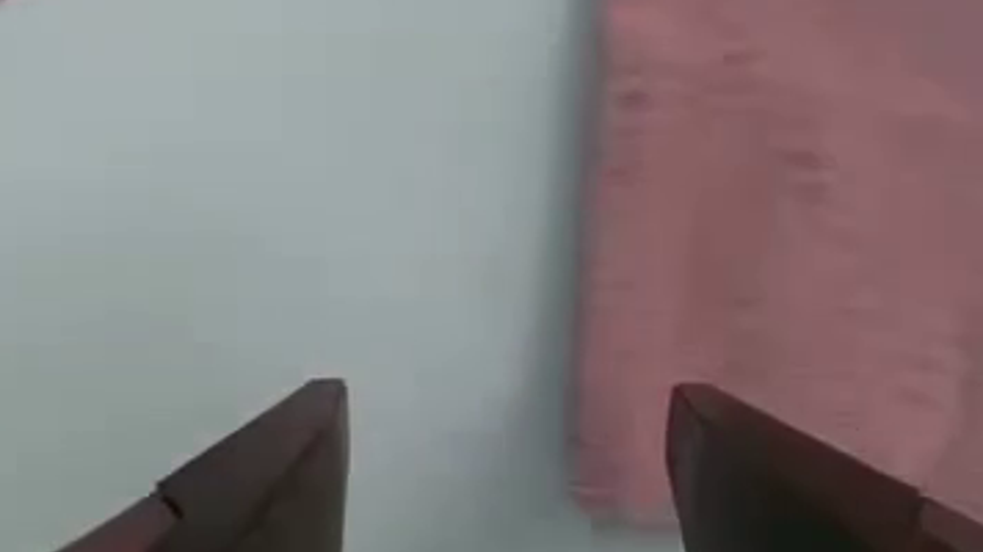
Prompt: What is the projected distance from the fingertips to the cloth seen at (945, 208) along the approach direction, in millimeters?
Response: 63 millimeters

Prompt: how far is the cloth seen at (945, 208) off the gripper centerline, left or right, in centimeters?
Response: right 8.7 centimeters

